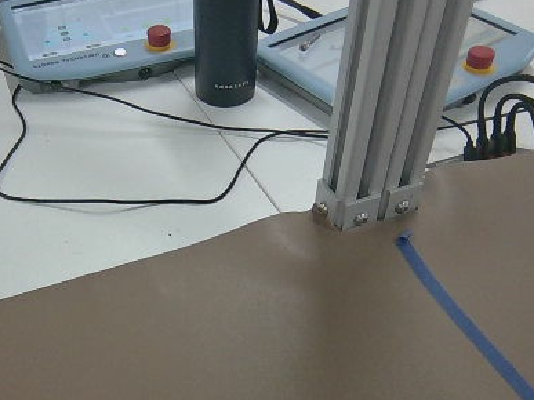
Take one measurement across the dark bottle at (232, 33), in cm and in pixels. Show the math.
Actual size ≈ 6.7 cm
Edges: (195, 33), (257, 33)
Apparent size = 257 − 195 = 62 px
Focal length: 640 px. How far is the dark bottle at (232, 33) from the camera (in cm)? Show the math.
Distance = focal length × actual size / apparent size = 640 × 6.7 / 62 = 69.2 cm
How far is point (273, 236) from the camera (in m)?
0.43
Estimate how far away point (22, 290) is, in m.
0.56
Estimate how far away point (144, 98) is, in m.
0.76
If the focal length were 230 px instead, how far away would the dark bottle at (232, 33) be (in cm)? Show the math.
Distance = focal length × actual size / apparent size = 230 × 6.7 / 62 = 24.9 cm
